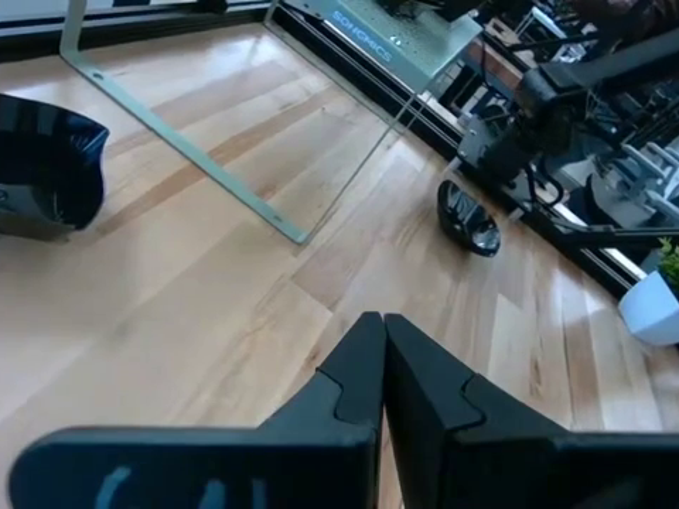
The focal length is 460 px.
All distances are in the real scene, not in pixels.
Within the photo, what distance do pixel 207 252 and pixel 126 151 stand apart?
0.093 metres

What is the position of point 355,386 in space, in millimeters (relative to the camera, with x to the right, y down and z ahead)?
(2, 20, 68)

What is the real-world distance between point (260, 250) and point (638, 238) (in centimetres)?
51.8

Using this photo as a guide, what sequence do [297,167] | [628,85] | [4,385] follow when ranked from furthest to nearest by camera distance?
1. [628,85]
2. [297,167]
3. [4,385]

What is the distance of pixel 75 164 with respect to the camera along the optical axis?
0.856ft

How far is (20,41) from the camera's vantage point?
30.8 cm

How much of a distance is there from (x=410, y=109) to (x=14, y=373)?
1.767 ft

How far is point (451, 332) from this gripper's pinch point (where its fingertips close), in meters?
0.284

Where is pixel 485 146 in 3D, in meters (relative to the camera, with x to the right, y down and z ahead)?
(0.211, -0.156, 0.658)

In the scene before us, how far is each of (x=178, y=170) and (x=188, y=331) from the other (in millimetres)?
132

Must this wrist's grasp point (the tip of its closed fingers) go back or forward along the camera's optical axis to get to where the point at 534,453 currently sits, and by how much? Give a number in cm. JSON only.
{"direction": "back", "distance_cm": 6.9}

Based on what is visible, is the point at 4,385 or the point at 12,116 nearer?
the point at 4,385

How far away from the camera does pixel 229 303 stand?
277 millimetres

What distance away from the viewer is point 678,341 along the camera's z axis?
57.0cm

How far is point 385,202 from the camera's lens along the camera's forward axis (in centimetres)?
45.8

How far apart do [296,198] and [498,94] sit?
1.363 meters

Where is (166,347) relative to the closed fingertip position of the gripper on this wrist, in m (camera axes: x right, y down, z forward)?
(-0.102, 0.028, 0.128)

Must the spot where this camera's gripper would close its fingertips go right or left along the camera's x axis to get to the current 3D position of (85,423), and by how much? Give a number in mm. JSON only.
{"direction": "left", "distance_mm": 121}

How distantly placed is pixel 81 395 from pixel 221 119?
0.872 feet

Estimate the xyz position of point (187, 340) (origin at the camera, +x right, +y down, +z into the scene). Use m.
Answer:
(-0.082, 0.046, 0.247)

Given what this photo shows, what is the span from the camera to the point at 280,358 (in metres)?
0.271

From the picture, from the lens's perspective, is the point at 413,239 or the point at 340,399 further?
the point at 413,239

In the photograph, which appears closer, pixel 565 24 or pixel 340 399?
pixel 340 399

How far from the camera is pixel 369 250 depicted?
0.390 metres

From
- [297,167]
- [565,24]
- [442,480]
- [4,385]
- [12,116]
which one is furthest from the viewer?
[565,24]

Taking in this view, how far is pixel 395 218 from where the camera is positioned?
17.72 inches

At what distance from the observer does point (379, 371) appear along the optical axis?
74mm
